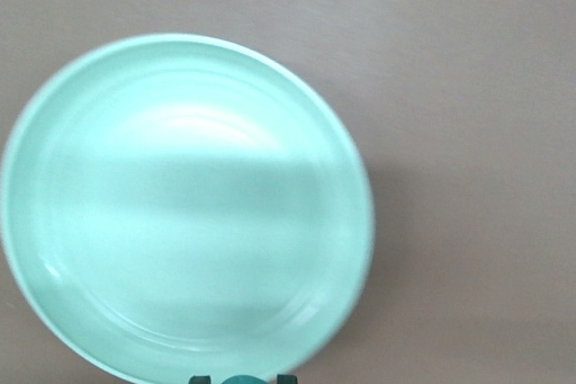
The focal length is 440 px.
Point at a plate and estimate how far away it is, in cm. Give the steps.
Position in the image: (188, 210)
Edges: (1, 236), (369, 184)
Size in the image = √((369 − 1)² + (236 − 184)²) = 372 px
Actual size ≈ 19.7 cm
Distance = focal length × actual size / size in the image = 440 × 19.7 / 372 = 23.3 cm
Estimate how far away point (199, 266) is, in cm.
25.8
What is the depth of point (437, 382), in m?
0.28
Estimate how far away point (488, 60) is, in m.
0.23
